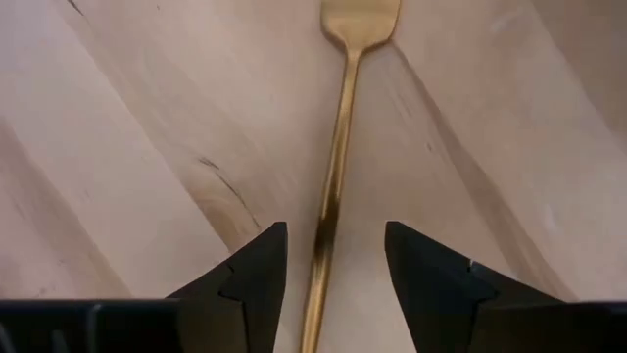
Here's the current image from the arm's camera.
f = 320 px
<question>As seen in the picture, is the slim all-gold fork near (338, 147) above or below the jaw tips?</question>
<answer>above</answer>
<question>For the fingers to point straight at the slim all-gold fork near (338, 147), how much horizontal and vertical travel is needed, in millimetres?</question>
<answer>left by 1 mm, up by 25 mm</answer>
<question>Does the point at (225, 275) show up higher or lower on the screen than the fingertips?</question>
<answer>lower</answer>
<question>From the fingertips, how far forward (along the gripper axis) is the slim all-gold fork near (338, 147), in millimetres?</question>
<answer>16 mm</answer>
